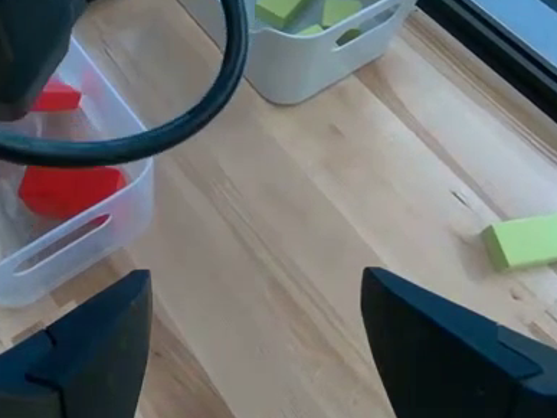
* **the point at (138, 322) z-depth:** 3.5 in
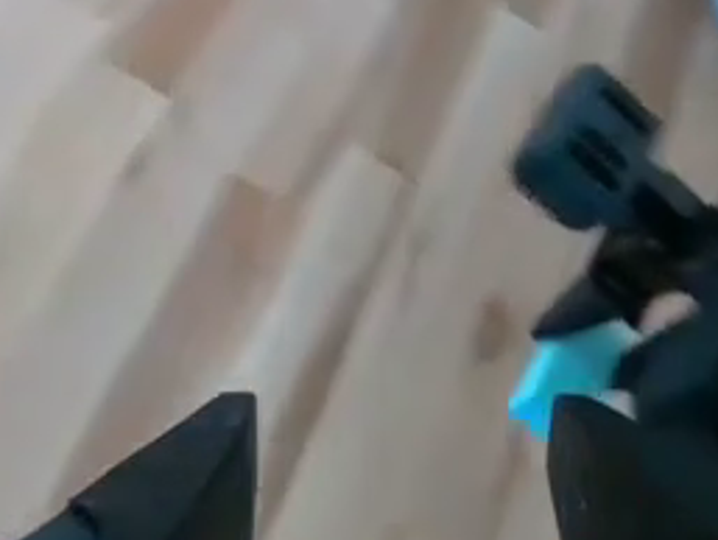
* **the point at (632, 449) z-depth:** 3.5 in
